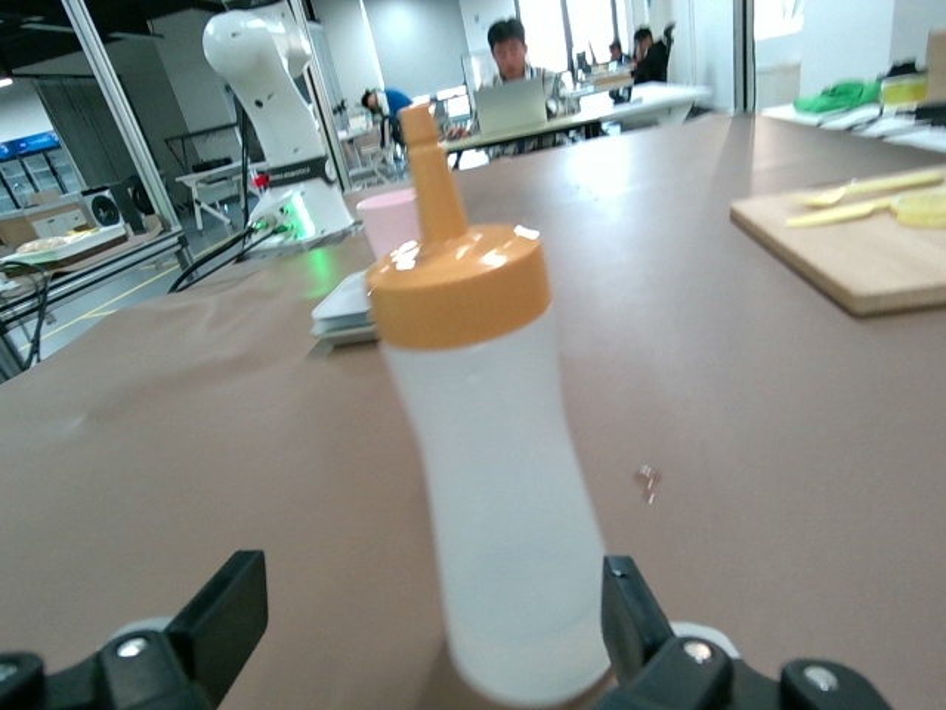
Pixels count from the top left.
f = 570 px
From the camera's view, to sweep the pink cup at pixel (389, 215) away from the gripper, do you sweep to the right?
=> no
Compared with the ribbed orange cap at pixel (464, 287), does the pink cup at pixel (389, 215) need the focus ring turned more toward minimum focus?
=> no
